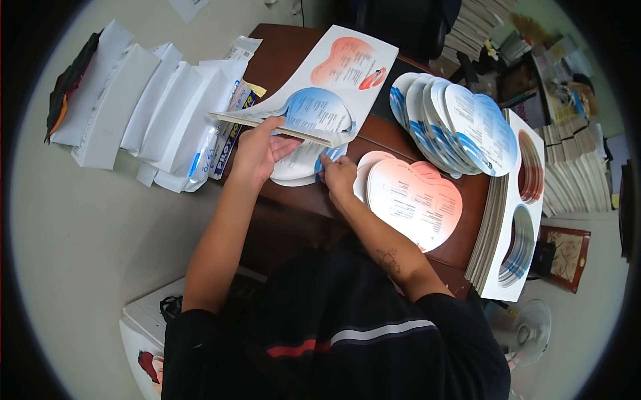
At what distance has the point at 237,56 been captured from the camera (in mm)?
534

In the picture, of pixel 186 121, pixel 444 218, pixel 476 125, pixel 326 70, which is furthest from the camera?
pixel 326 70

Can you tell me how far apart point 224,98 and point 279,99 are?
0.528 feet

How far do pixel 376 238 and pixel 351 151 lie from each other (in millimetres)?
287

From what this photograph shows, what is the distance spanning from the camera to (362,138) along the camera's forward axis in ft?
1.87

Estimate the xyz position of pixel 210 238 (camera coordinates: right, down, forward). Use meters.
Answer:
(-0.164, 0.042, 0.264)

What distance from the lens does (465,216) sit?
22.91 inches

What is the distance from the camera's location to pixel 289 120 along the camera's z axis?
52.4 cm

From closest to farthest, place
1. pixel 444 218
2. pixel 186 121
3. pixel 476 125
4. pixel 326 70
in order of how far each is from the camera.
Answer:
1. pixel 186 121
2. pixel 476 125
3. pixel 444 218
4. pixel 326 70

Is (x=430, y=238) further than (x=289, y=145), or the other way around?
(x=430, y=238)

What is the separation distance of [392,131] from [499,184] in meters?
0.44

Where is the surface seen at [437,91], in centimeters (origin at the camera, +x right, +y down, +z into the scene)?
(28.3, -29.6, 38.5)

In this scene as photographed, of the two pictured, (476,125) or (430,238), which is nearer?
(476,125)

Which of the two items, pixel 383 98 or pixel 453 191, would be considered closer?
pixel 453 191

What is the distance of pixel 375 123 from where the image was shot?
0.58 meters

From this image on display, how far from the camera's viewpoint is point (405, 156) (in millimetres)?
576

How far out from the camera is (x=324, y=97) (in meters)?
0.52

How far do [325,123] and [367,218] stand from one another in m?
0.28

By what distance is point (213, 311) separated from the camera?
24.3 cm

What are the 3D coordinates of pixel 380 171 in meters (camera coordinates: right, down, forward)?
(0.143, -0.099, 0.496)

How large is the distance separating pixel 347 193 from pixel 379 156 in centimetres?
19.7

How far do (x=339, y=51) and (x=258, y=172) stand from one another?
582 mm

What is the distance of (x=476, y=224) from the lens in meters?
0.58
